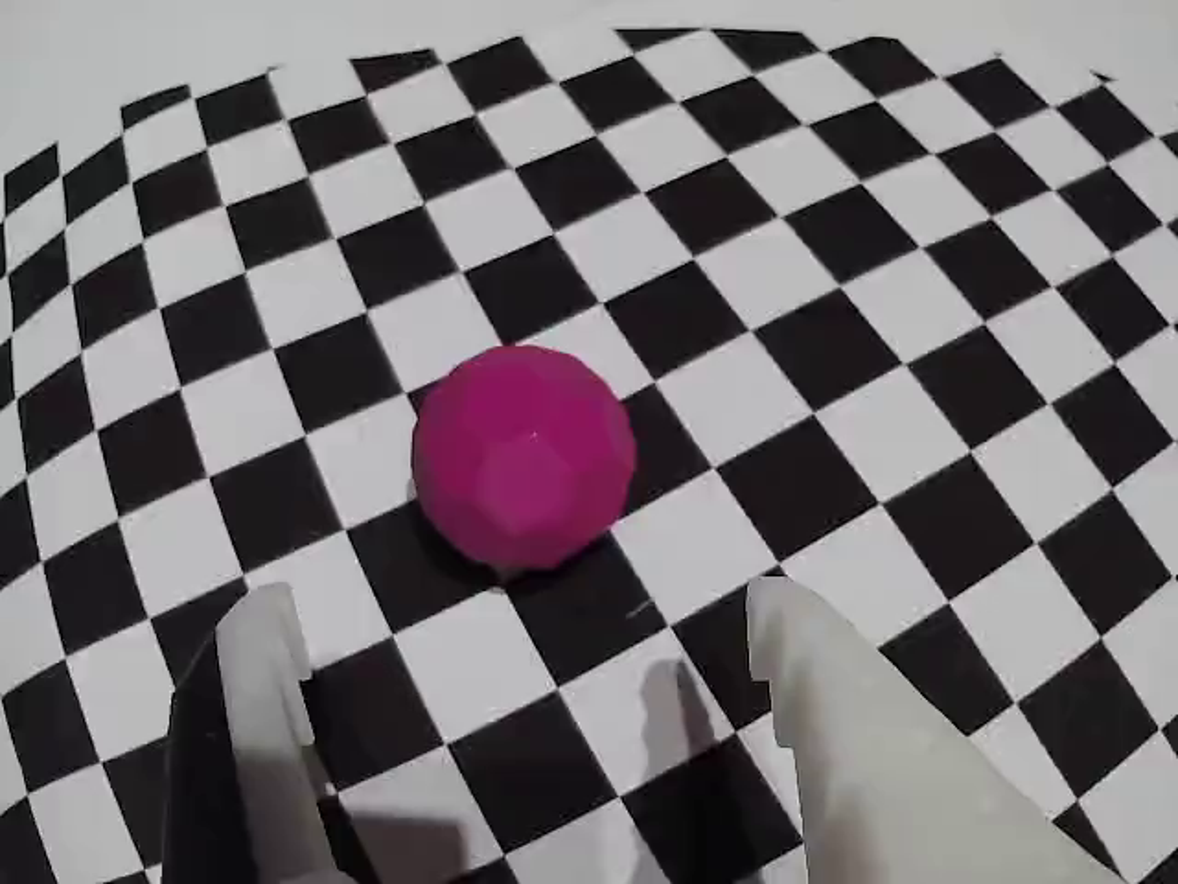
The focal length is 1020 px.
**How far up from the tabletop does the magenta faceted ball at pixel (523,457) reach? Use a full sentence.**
As it sits, the magenta faceted ball at pixel (523,457) is 3.1 cm tall.

